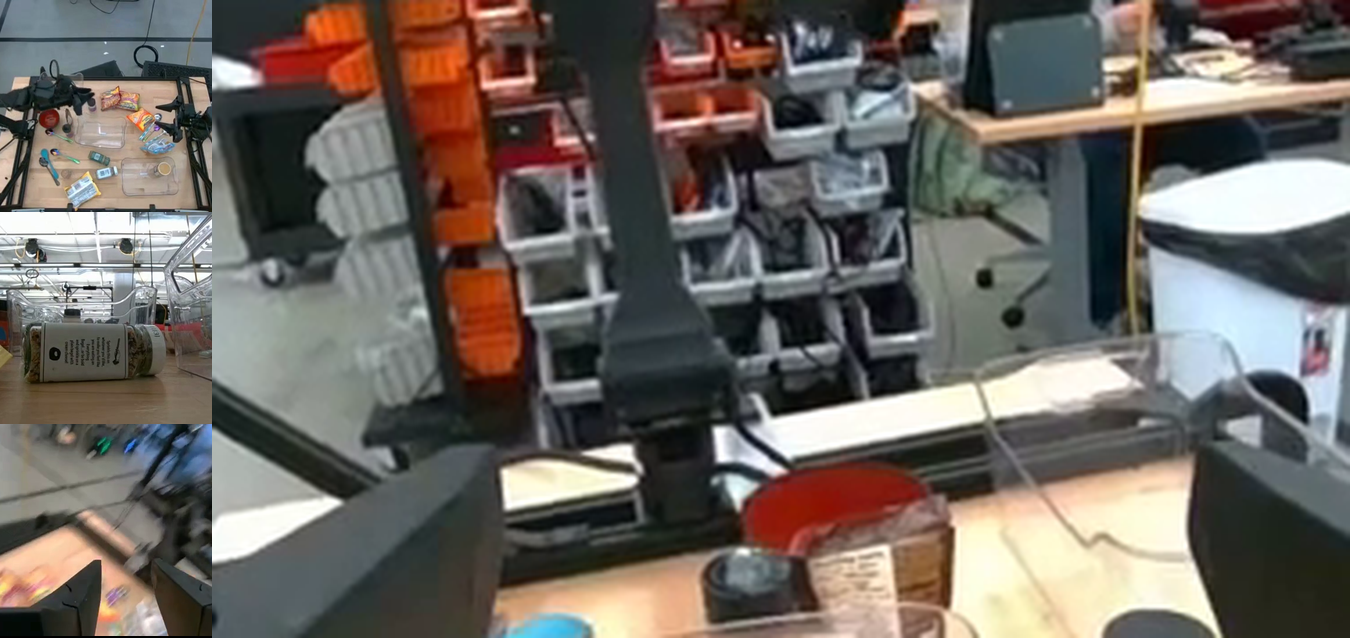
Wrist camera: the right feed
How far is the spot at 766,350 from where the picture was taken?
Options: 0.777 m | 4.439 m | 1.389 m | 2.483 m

2.483 m

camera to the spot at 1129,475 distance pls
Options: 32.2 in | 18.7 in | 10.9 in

32.2 in

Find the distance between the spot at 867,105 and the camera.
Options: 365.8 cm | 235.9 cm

235.9 cm

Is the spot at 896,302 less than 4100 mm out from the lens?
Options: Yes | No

Yes

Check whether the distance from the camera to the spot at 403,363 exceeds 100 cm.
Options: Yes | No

Yes

